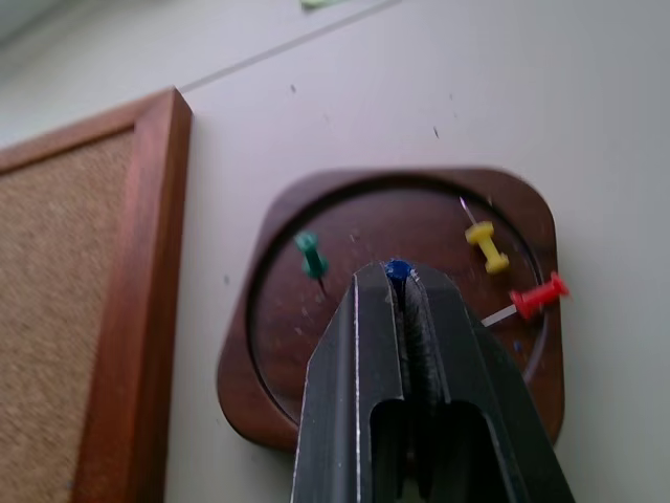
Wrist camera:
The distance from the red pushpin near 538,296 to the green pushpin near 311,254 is 6.7 cm.
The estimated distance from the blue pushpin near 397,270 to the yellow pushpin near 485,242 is 4.2 cm.
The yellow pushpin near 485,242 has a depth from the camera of 12.2 cm.
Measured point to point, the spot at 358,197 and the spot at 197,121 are 9.5 cm apart.
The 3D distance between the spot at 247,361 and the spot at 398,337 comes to 6.6 cm.
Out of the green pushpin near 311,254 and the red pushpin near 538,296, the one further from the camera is the green pushpin.
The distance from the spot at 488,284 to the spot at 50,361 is 14.4 cm.
